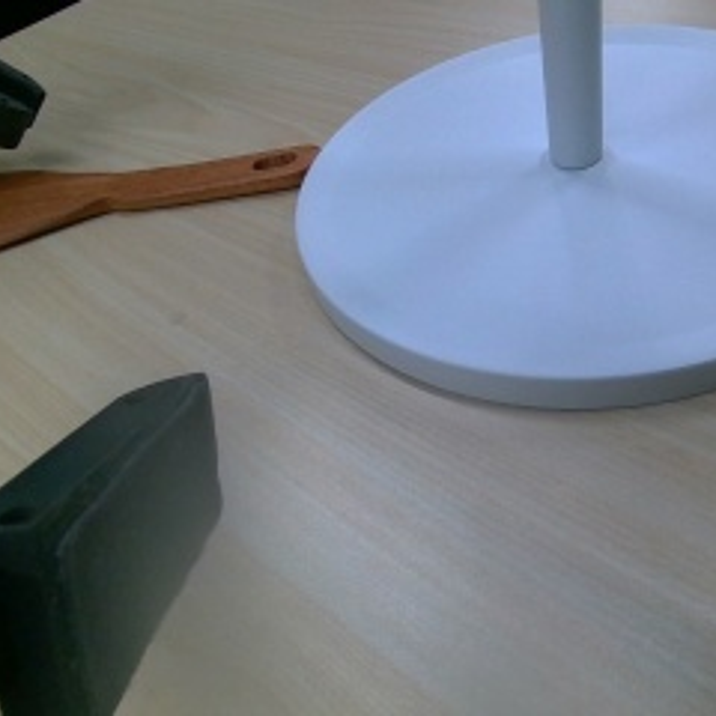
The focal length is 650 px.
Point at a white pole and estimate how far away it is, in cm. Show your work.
Pixel: (571, 126)
Endpoints: (547, 85), (601, 85)
Size in the image = 601 - 547 = 54 px
Real size ≈ 1.7 cm
Distance from the camera = focal length · real size / size in the image = 650 · 1.7 / 54 = 20.5 cm
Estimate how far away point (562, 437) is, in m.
0.169
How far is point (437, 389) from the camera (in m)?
0.186
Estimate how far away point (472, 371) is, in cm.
17.6
